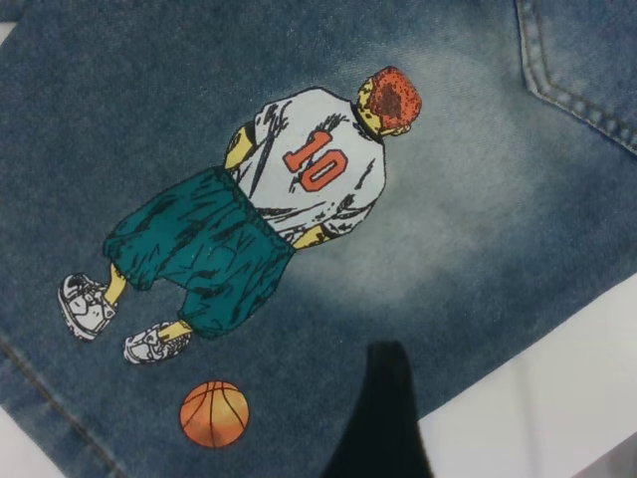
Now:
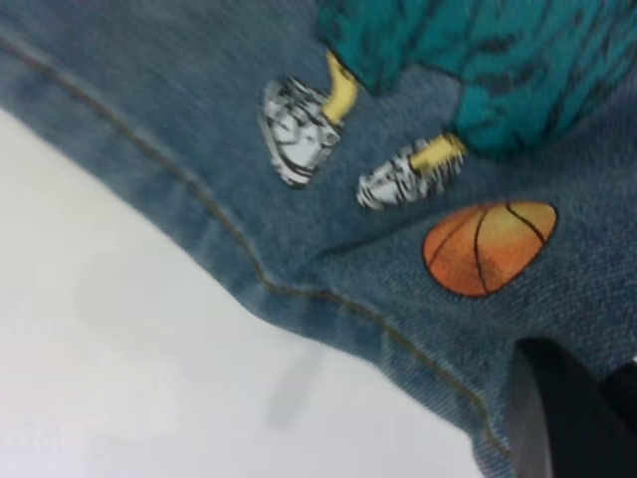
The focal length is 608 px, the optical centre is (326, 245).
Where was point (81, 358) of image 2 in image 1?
out of view
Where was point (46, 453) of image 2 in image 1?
out of view
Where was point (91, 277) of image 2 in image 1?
out of view
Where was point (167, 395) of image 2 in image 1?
out of view
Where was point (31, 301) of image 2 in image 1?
out of view
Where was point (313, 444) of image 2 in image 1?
out of view
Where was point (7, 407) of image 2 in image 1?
out of view
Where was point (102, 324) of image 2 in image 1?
out of view
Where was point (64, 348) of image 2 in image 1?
out of view
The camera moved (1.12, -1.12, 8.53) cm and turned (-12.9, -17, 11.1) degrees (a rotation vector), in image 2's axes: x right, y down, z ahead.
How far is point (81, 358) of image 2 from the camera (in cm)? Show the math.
Same point in image 1: out of view, so can't triangulate
Depth ≈ 22.8 cm
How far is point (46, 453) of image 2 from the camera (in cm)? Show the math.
Same point in image 1: out of view, so can't triangulate
Depth ≈ 24.1 cm
